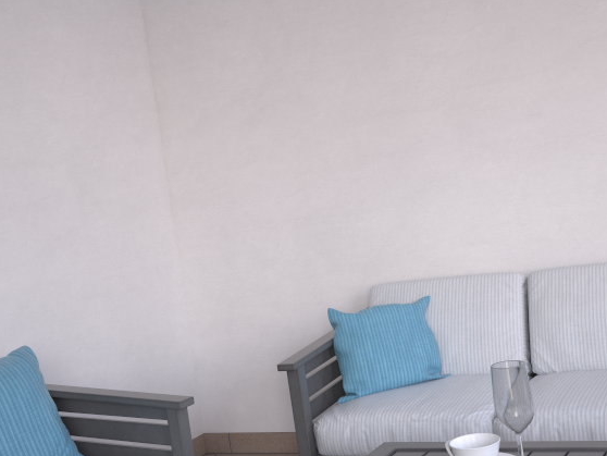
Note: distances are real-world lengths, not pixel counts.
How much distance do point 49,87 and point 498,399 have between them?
2577 millimetres

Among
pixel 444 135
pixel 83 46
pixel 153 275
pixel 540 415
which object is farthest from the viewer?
pixel 153 275

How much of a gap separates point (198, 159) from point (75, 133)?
2.13ft

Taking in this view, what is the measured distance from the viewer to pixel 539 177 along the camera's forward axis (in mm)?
3810

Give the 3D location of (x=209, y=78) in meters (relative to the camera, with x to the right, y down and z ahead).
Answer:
(-0.44, -0.70, 4.49)

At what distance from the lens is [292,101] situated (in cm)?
430

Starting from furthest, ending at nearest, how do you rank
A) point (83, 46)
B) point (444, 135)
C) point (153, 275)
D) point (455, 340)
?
point (153, 275) > point (83, 46) > point (444, 135) > point (455, 340)

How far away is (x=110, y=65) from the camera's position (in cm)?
439

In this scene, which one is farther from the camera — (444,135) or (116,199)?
(116,199)

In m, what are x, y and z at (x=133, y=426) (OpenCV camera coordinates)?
(-0.57, 0.66, 3.30)

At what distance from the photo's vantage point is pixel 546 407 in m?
3.11

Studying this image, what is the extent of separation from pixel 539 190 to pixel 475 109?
42cm

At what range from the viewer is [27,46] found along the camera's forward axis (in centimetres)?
395

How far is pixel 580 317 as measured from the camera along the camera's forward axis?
3.52 meters

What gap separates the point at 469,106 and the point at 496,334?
934 mm

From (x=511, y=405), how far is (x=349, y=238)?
212 centimetres

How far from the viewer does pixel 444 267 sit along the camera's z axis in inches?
159

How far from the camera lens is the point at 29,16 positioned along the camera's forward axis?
397cm

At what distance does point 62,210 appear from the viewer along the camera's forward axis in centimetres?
403

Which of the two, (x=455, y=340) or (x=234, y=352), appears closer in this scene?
(x=455, y=340)

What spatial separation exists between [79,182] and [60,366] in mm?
776

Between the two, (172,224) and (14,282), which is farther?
(172,224)

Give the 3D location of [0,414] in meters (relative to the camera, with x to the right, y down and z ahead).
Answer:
(-0.94, 0.57, 3.05)
